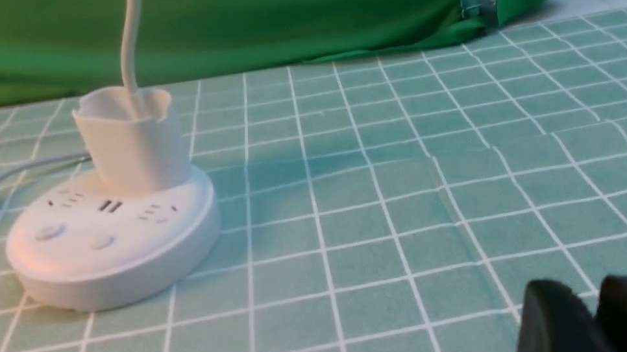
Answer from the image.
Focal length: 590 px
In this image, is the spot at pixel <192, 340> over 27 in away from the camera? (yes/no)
No.
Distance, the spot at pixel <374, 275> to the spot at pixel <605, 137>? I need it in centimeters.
That's roughly 22.8 cm.
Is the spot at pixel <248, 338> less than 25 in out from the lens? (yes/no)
Yes.
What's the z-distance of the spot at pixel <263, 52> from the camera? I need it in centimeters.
Its depth is about 63.7 cm.
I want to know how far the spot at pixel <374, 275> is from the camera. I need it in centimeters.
Somewhere near 35.7 cm.
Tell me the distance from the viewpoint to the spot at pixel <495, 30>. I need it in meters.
Roughly 0.649 m.
